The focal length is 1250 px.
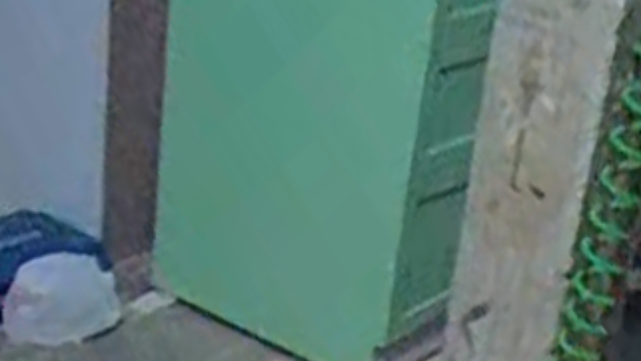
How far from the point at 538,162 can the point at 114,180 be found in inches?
38.28

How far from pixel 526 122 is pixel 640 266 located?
1.192m

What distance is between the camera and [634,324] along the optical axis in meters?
2.574

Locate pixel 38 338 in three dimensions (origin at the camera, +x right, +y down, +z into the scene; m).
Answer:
(-0.522, 0.293, 2.332)

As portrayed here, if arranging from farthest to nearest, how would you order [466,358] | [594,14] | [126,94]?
[126,94] → [466,358] → [594,14]

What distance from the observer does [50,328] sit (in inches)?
91.25

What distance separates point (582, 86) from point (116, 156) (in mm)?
1028

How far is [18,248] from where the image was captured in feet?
8.095

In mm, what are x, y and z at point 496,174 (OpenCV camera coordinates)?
(234, -8, 1665)

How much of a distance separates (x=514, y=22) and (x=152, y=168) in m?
1.047

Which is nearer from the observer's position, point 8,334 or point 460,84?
point 460,84

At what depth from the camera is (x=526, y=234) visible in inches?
66.61

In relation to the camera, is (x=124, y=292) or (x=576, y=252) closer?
(x=576, y=252)

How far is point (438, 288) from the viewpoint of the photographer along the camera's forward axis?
85.04 inches

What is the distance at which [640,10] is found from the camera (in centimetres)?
156.5

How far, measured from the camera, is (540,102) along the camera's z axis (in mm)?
1614

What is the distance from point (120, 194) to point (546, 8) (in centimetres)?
107.2

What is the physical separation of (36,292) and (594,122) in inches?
45.97

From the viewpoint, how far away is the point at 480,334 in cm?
181.2

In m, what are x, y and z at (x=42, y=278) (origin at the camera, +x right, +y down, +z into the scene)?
(-0.508, 0.180, 2.307)

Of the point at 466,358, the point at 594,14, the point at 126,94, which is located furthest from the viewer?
the point at 126,94

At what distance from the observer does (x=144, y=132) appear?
242.1cm
